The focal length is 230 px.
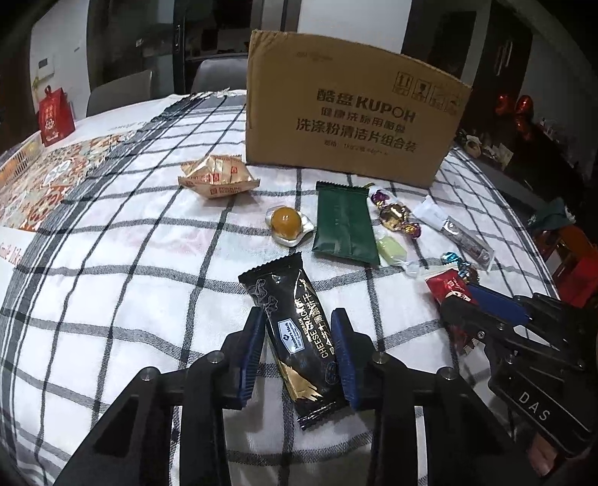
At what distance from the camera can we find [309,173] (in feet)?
0.826

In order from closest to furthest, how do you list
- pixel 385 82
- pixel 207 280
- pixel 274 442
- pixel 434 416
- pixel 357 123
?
pixel 434 416
pixel 274 442
pixel 207 280
pixel 385 82
pixel 357 123

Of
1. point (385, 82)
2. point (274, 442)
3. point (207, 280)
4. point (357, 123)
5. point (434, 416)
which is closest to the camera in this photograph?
point (434, 416)

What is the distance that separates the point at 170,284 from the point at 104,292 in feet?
0.197

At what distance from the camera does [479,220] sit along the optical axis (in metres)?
0.249

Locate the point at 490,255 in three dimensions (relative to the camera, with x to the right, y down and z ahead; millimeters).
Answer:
(207, 10, 188)

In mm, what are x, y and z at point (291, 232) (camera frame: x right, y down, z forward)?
(-5, -8, 177)

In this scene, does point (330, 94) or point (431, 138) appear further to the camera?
point (431, 138)

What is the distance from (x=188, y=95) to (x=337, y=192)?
61.8 centimetres

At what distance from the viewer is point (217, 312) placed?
0.440 feet

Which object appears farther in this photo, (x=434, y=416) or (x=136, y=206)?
(x=136, y=206)

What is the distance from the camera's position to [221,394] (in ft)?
0.201

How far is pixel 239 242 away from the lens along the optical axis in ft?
0.572

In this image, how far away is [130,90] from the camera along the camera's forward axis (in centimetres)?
52.5

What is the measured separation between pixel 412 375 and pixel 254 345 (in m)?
0.063

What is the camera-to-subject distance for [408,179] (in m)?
0.260

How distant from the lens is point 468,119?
1.700 metres

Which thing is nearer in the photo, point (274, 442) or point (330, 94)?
point (274, 442)

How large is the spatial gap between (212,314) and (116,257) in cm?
10.3

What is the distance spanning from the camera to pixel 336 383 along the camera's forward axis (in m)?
0.101

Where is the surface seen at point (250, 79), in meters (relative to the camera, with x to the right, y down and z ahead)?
(-0.045, -0.156, 0.178)

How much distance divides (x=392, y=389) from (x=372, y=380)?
0.010 metres

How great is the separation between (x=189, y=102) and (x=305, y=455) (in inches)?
26.15
